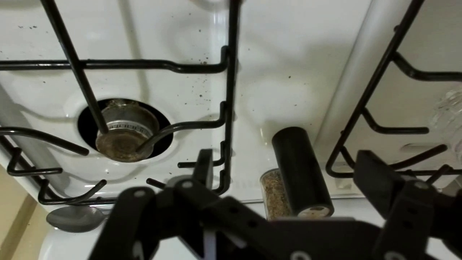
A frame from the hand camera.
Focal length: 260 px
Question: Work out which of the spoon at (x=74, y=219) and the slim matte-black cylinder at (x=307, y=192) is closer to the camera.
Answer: The nearer one is the slim matte-black cylinder.

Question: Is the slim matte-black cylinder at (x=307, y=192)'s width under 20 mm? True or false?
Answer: False

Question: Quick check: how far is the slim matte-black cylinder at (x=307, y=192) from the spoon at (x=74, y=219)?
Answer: About 29.7 cm.

